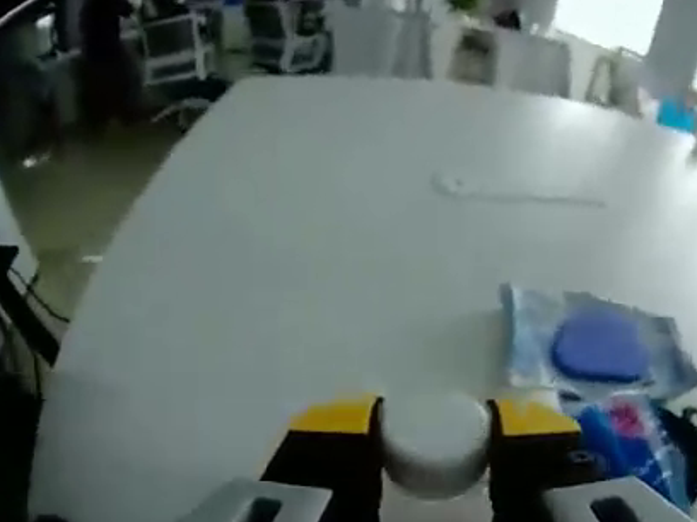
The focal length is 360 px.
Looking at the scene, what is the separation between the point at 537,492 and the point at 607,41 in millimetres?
3963

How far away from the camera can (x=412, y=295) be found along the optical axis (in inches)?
13.68

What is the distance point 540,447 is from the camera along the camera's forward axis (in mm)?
67

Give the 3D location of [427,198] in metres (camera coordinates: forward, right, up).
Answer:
(0.469, 0.105, 0.083)

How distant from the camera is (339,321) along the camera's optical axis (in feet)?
1.07

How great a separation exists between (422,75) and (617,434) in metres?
1.58

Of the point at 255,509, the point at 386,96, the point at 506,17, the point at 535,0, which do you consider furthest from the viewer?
the point at 535,0

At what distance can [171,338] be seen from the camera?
0.31 metres

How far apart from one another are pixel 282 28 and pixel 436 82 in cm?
178.8

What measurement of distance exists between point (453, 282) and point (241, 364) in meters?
0.22

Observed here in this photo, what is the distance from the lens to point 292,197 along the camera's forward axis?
46.8cm

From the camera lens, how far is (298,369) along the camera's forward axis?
0.952ft

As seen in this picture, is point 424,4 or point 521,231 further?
point 424,4

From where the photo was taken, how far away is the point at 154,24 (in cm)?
182.8

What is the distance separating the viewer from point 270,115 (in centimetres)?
68.7

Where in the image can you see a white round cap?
(434, 444)

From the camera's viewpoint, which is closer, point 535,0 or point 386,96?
point 386,96

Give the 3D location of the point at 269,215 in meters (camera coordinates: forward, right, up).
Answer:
(0.440, -0.099, 0.054)
